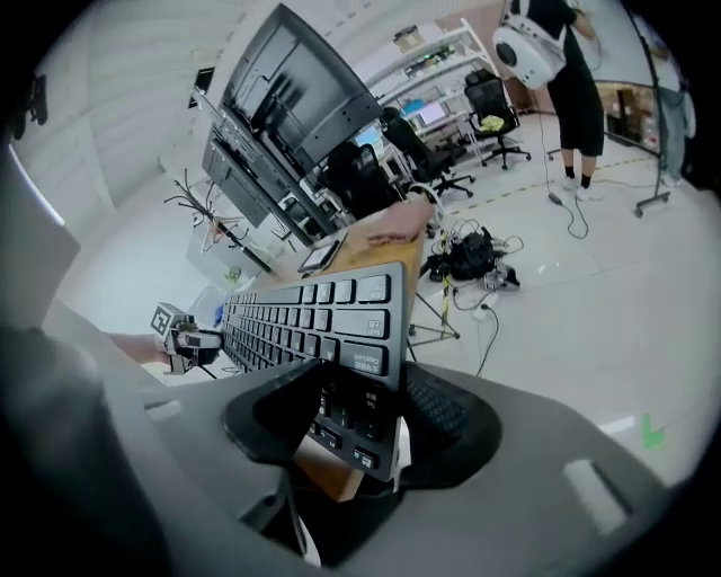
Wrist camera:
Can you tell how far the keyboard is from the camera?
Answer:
Its depth is about 111 millimetres.
